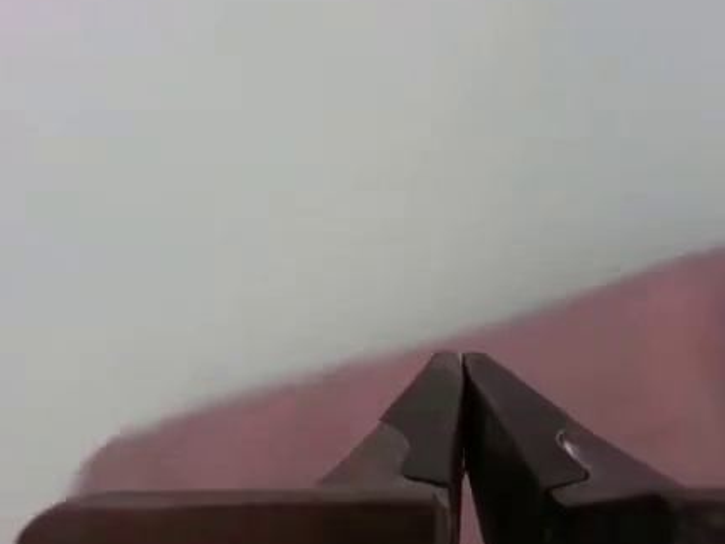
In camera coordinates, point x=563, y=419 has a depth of 7 cm.
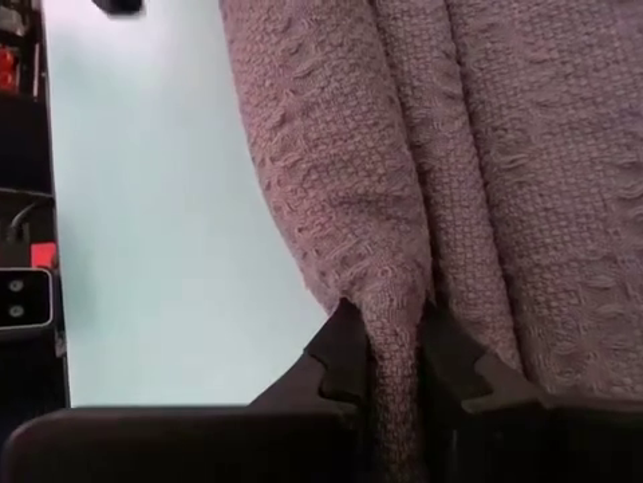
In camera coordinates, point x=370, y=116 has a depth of 11 cm.
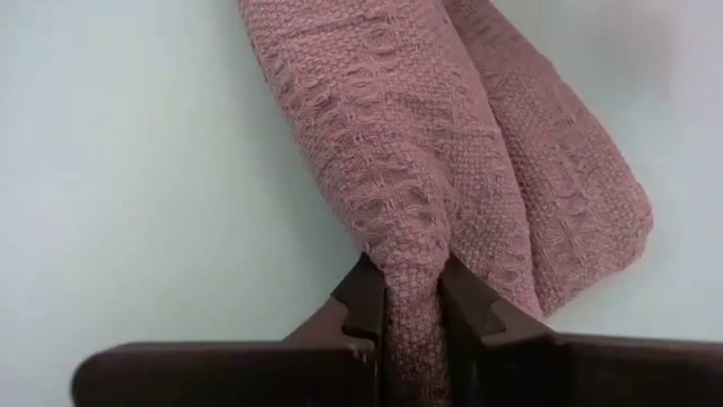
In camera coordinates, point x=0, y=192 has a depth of 14 cm.
